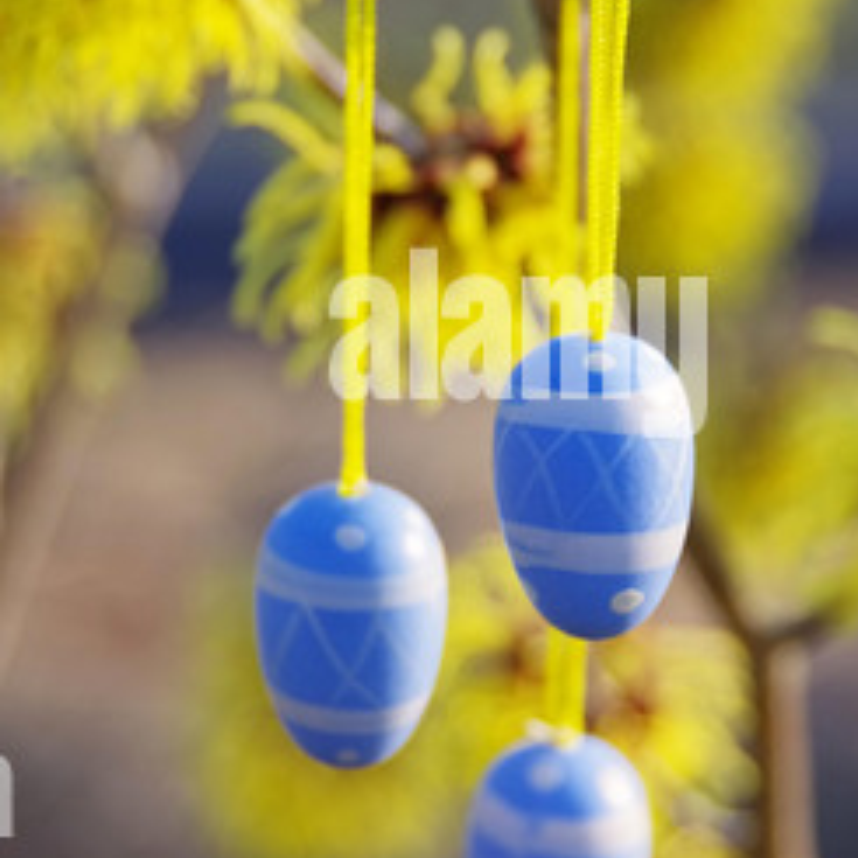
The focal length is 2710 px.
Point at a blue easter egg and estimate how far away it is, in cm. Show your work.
Location: (593, 481)
Edge pixels: (590, 337), (597, 639)
Apparent span = sqrt((597 - 590)^2 + (639 - 337)^2) = 302 px
Physical span ≈ 3.2 cm
Distance from the camera = focal length * physical span / apparent span = 2710 * 3.2 / 302 = 28.7 cm
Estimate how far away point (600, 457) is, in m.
0.29
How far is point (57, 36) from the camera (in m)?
0.35
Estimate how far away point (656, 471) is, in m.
0.29
